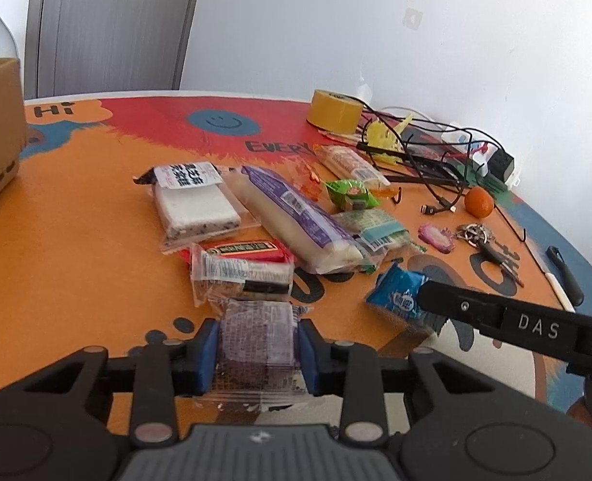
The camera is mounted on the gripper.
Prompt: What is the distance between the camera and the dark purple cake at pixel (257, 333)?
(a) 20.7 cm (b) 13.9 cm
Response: (b) 13.9 cm

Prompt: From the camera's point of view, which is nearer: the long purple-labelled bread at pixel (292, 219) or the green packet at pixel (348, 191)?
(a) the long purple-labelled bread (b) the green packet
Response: (a) the long purple-labelled bread

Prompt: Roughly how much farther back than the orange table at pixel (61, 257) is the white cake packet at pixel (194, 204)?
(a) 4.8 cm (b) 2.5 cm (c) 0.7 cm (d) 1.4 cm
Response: (a) 4.8 cm

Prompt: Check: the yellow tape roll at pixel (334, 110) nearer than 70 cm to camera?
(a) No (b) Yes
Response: (b) Yes

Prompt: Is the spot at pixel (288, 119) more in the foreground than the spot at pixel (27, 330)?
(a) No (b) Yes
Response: (a) No

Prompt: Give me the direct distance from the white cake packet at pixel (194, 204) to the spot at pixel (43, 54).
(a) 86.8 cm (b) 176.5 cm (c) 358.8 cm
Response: (b) 176.5 cm

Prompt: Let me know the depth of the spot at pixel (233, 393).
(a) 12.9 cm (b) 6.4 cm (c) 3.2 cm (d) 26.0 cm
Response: (a) 12.9 cm

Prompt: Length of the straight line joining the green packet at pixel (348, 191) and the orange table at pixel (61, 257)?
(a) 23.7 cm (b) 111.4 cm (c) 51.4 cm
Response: (a) 23.7 cm

